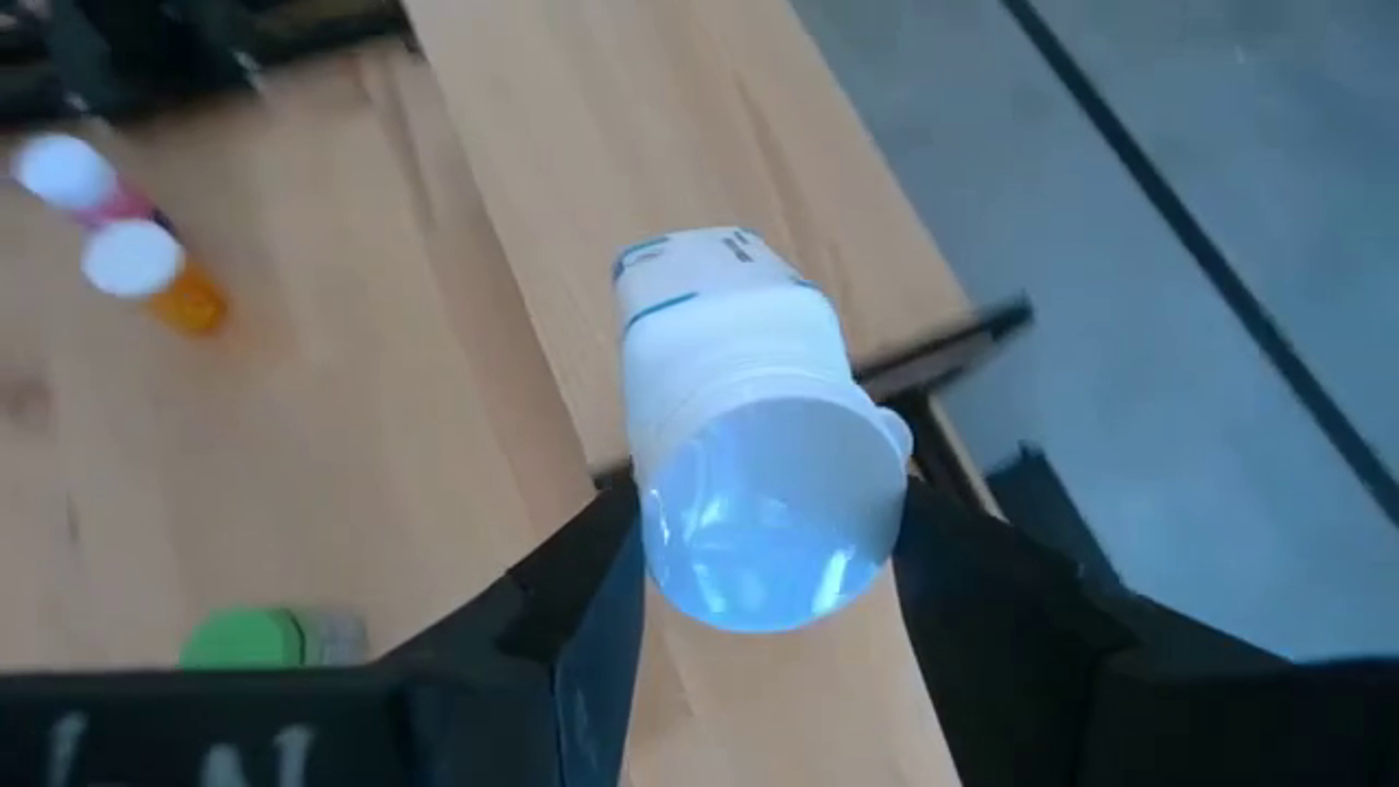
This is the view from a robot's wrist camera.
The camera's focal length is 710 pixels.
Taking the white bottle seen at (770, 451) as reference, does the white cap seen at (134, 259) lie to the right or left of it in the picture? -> Left
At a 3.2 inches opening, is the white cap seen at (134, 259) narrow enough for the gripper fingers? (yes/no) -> Yes
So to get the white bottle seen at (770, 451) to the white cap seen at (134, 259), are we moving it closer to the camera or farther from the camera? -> Farther
